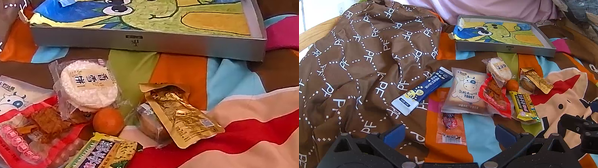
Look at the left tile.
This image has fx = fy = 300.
(1) Say the depth of the rice cracker pack at (x=89, y=86).
Solution: approximately 36.5 cm
(2) Say the depth of the small orange fruit at (x=109, y=121).
Solution: approximately 34.7 cm
(3) Say the depth of the gold-wrapped snack at (x=180, y=117).
Solution: approximately 32.8 cm
(4) Say the depth of the bright cartoon bedspread at (x=256, y=139).
Solution: approximately 28.5 cm
(5) What width must the gripper clear to close on the small orange fruit at (x=109, y=121)?
Solution: approximately 3.8 cm
(6) How far do you reckon the small orange fruit at (x=109, y=121) is from the bright cartoon bedspread at (x=256, y=139)?
Solution: approximately 16.6 cm
(7) Q: distance between the gold-wrapped snack at (x=180, y=117) and the rice cracker pack at (x=89, y=86)?
Solution: approximately 11.6 cm
